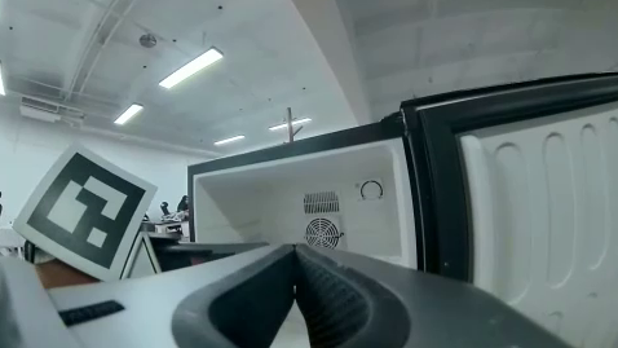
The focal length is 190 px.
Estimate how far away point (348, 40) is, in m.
1.274
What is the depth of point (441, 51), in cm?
303.4
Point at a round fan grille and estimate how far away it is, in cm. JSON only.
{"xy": [319, 233], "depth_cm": 42.0}
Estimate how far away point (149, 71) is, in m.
3.119
